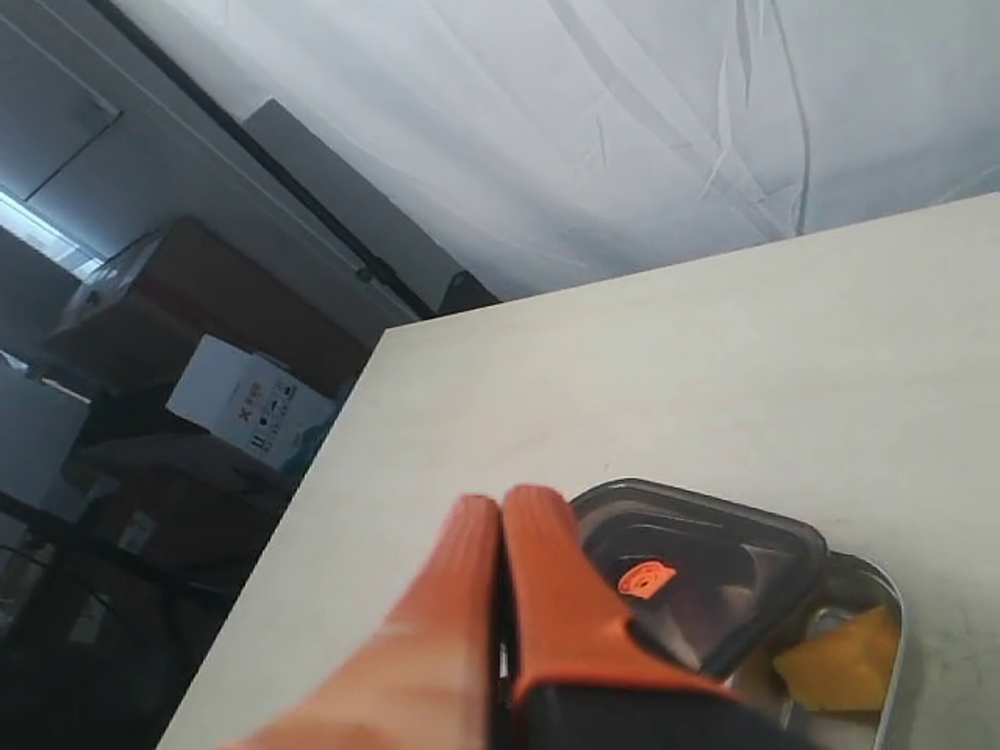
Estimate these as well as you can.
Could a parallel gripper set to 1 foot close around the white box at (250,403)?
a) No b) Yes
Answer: b)
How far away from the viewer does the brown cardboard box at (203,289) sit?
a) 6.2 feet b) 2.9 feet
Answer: a)
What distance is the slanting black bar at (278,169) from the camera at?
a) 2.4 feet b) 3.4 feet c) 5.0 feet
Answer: b)
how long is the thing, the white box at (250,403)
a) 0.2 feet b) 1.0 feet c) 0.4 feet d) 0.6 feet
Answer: b)
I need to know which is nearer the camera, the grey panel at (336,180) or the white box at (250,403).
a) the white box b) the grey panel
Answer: b)
